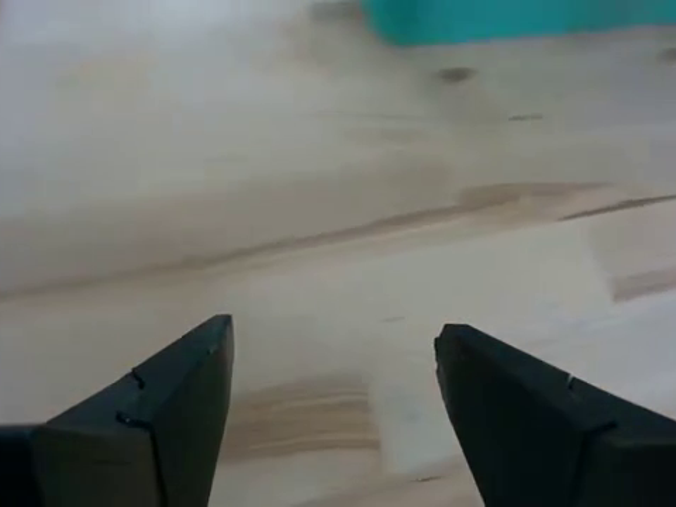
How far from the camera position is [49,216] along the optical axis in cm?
16.9

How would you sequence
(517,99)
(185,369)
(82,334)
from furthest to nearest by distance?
(517,99)
(82,334)
(185,369)

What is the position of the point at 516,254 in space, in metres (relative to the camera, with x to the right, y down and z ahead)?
(0.083, 0.000, 0.221)

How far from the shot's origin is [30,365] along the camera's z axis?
0.509ft

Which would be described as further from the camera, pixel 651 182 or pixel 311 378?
pixel 651 182

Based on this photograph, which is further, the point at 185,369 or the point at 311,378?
the point at 311,378

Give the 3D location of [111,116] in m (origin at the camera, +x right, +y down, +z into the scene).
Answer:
(-0.096, -0.058, 0.185)

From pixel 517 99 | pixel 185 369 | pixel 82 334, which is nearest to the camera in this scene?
pixel 185 369

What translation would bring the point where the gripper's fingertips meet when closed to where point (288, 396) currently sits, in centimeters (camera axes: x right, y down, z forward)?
(-2.0, 3.6, 6.7)

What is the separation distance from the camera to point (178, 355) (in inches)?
3.12

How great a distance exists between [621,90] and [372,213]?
0.553 ft

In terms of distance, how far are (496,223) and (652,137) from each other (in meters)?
0.115

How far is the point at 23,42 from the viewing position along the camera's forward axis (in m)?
0.182

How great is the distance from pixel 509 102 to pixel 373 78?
0.239ft

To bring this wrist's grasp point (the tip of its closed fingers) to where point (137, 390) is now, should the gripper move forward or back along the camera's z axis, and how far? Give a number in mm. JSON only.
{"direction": "back", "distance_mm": 44}

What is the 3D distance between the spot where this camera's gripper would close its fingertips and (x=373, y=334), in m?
0.085

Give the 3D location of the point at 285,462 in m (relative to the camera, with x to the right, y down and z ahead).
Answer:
(-0.020, 0.080, 0.171)

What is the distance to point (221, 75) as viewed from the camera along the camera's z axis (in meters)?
0.203

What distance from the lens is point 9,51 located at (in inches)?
7.08

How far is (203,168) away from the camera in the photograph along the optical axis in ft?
0.625

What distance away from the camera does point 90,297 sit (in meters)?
0.166

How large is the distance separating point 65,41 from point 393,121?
15.1cm

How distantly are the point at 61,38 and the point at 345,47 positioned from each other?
129 millimetres

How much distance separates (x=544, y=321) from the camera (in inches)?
8.49

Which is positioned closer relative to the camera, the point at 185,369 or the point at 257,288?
the point at 185,369

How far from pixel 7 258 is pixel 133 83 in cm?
8.9

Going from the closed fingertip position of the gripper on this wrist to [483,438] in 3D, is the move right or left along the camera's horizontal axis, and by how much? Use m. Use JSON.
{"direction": "right", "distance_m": 0.027}
